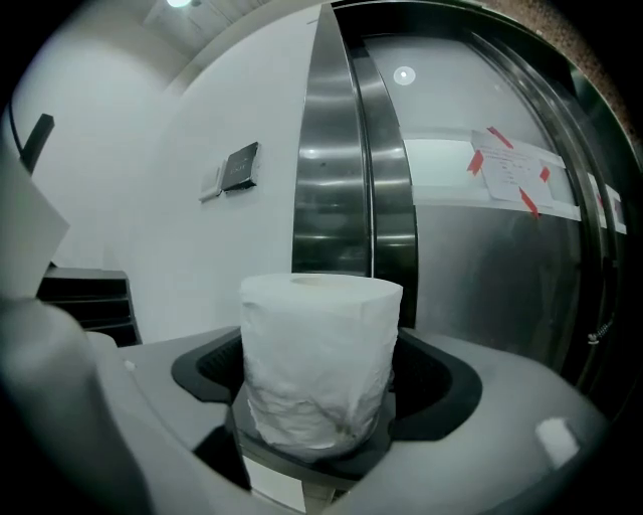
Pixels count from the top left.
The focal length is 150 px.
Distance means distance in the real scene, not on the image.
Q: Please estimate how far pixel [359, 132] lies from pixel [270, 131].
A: Roughly 208 mm.
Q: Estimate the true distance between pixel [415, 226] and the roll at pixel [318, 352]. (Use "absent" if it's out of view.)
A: About 357 mm.
